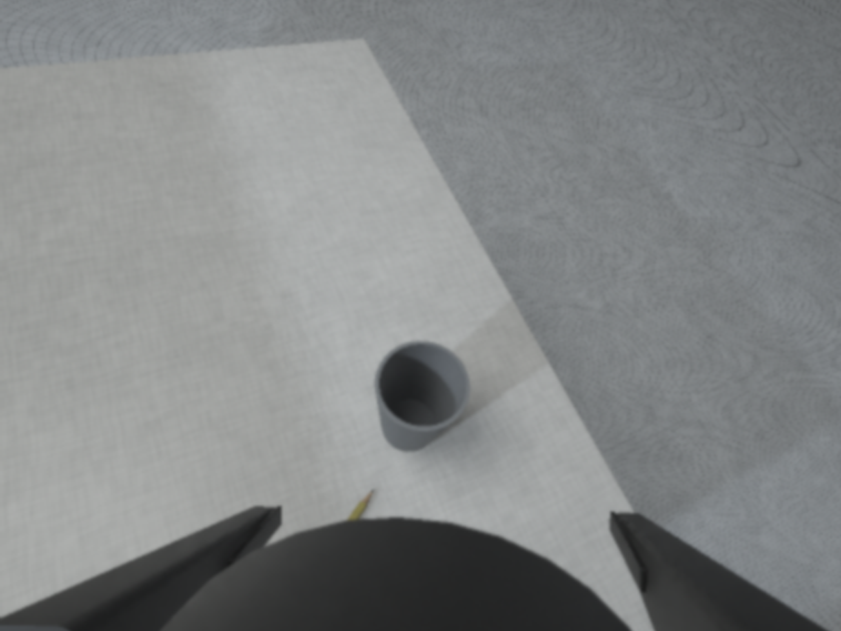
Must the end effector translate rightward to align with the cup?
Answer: No
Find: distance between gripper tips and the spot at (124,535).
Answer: 13.8 in
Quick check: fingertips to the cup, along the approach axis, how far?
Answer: 12.2 in
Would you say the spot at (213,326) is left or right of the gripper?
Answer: Left
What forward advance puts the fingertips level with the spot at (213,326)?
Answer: 12.6 in
